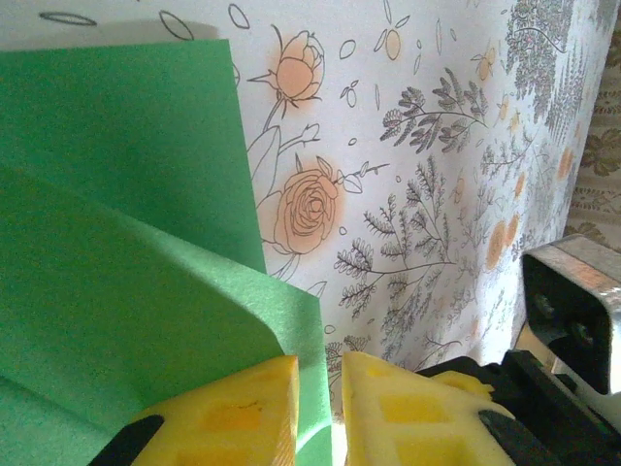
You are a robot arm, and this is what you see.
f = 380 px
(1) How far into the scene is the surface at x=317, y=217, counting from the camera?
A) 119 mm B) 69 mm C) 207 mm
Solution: A
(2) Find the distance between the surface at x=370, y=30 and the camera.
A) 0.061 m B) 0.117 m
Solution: B
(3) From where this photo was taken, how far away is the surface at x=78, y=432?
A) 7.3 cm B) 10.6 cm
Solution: A
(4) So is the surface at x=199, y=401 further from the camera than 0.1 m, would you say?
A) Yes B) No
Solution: B
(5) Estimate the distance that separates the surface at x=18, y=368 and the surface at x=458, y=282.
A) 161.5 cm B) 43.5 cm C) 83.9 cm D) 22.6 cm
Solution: D
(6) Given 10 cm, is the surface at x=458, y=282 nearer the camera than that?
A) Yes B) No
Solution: B
